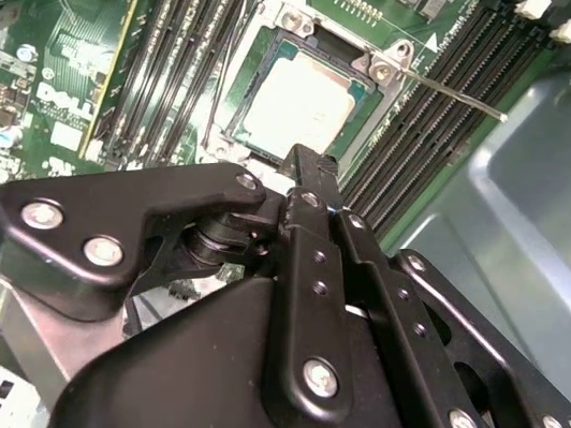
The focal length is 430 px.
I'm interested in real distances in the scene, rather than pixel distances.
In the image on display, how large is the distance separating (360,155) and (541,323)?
0.108m

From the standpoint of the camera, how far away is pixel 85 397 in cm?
5.2

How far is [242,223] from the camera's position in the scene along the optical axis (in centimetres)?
10.9

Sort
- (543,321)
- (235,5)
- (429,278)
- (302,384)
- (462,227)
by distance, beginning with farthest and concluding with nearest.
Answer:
1. (462,227)
2. (235,5)
3. (543,321)
4. (429,278)
5. (302,384)

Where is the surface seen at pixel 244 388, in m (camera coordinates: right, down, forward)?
(-0.006, 0.026, 0.064)

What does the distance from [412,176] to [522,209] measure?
5.6cm

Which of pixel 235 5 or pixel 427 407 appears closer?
pixel 427 407

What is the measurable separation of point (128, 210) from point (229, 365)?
0.114ft

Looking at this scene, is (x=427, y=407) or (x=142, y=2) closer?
(x=427, y=407)

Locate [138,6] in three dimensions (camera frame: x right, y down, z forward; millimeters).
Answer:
(-54, -77, 152)

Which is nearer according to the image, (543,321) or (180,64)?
(543,321)

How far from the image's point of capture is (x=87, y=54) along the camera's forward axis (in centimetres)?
18.6

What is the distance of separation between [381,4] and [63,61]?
0.144 m

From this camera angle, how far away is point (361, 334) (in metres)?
0.089

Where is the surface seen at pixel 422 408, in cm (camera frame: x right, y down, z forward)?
(2.2, 3.2, 7.1)

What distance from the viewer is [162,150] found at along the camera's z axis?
21.1cm

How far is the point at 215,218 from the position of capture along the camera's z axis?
0.349 feet

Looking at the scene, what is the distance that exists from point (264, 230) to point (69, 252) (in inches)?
2.22

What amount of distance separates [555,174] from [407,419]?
0.482ft

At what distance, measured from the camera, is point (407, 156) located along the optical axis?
0.705 ft

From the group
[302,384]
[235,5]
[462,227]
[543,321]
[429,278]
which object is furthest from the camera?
[462,227]

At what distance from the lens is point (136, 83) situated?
0.191 m

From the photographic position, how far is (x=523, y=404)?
0.088 metres
